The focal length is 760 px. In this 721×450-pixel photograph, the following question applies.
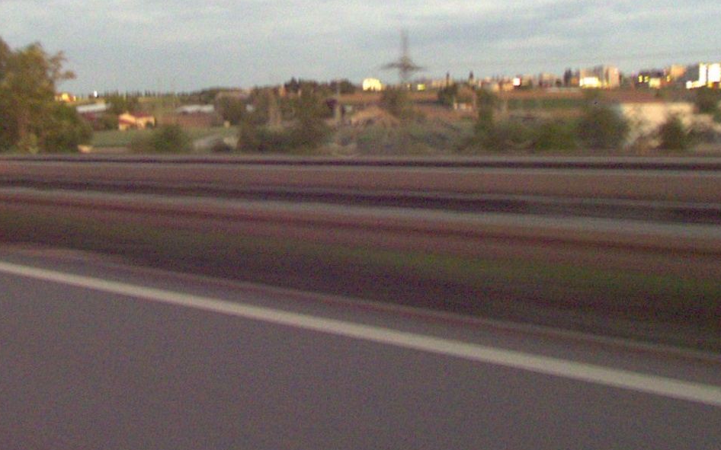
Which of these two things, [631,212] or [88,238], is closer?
[631,212]

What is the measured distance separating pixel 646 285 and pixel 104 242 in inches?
267

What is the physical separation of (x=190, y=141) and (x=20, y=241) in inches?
2309

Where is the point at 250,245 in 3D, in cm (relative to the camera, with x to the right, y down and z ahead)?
(-137, 25, 937)

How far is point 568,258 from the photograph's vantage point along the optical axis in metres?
6.36

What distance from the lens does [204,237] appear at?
8.65 m

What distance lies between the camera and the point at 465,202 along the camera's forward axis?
10.2 metres

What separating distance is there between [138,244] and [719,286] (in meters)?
6.90

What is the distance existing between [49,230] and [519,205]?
286 inches

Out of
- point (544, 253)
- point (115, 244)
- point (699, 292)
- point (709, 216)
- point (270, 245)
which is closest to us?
point (544, 253)

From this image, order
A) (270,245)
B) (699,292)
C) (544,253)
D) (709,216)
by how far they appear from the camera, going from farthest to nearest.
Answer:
(270,245) > (709,216) > (699,292) > (544,253)

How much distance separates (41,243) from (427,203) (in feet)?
18.1

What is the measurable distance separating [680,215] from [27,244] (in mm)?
8315

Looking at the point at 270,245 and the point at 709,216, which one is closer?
the point at 709,216

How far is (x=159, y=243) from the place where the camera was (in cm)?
991

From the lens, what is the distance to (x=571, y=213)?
9.48m

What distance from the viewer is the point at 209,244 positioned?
1021cm

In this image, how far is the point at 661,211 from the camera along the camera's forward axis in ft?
29.6

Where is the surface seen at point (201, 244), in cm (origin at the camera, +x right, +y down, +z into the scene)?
(-209, 26, 984)

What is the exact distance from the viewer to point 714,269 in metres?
5.84

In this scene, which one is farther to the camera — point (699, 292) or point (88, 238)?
point (88, 238)

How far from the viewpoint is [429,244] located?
6982 millimetres

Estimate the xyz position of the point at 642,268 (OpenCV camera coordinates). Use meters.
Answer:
(2.04, 0.28, 6.08)
